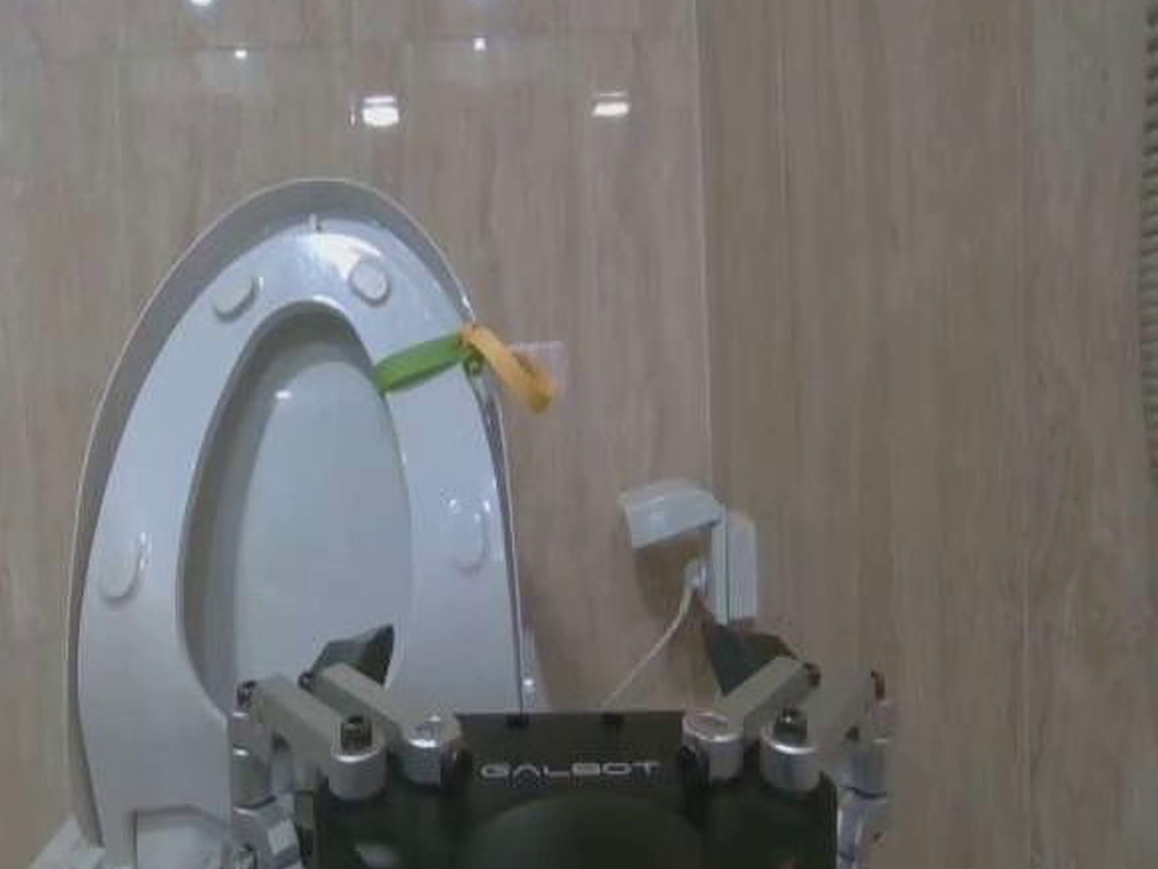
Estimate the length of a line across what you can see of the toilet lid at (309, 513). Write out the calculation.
Physical size ≈ 37.9 cm
Edge pixels: (76, 535), (507, 496)
Size in the image = √((507 - 76)² + (535 - 496)²) = 433 px
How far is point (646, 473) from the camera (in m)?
0.936
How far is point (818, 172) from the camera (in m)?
0.609
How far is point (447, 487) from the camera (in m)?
0.565
